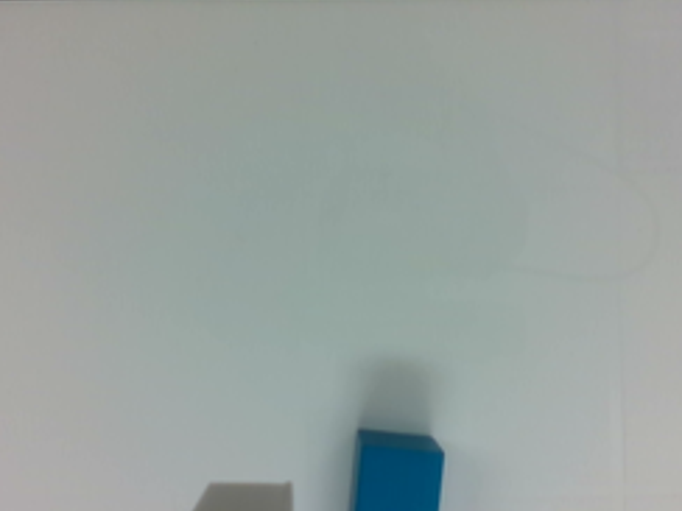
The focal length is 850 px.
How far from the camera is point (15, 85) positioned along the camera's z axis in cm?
32.1

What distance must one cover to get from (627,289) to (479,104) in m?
0.09

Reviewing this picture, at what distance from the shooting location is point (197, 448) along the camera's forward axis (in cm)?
32.3

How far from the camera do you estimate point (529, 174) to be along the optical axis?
0.32 meters

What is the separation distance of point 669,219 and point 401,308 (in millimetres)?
105

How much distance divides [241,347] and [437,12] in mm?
145

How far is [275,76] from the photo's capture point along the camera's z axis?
32.2 cm

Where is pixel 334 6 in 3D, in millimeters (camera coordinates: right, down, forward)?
(-3, -92, 322)

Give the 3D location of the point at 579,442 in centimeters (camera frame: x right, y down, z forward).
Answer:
(9.0, 7.1, 32.3)

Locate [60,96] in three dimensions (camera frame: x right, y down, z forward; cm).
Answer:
(-10.4, -5.9, 32.2)

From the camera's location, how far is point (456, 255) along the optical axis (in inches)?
12.72

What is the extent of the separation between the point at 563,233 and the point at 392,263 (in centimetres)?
6.5

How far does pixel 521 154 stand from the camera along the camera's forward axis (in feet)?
1.06

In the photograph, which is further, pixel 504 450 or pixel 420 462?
pixel 504 450

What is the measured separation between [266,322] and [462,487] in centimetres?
9.7

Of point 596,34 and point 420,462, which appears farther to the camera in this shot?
point 596,34

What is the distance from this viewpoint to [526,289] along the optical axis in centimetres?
32.3

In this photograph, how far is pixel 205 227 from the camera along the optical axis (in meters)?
0.32

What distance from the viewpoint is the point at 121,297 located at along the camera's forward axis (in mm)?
322

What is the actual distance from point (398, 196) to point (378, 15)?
68 millimetres

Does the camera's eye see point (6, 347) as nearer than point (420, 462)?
No
